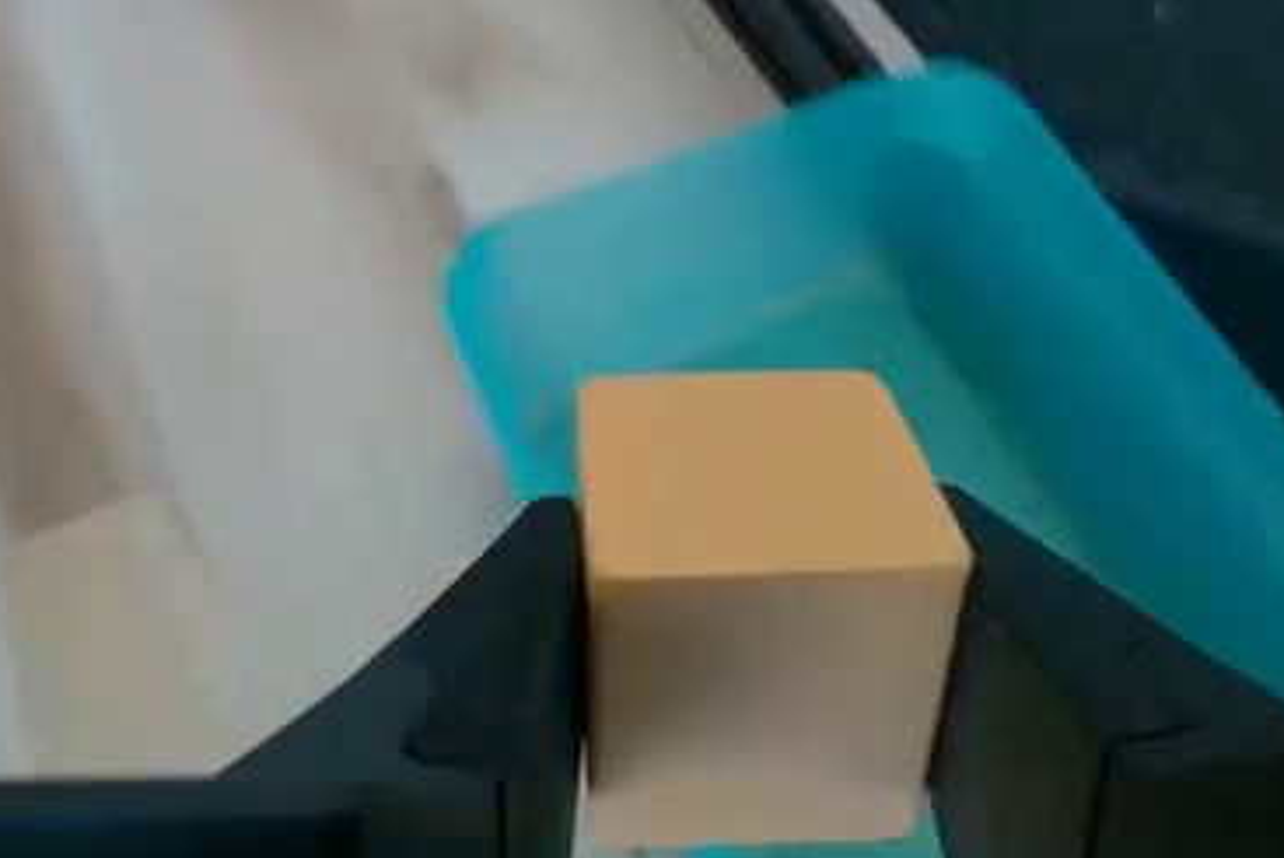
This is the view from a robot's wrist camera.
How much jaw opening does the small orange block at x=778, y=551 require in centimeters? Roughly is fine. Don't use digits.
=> three centimetres
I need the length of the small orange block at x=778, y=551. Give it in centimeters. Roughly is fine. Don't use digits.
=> four centimetres
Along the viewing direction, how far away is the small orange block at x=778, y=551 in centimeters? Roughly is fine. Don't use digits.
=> eight centimetres
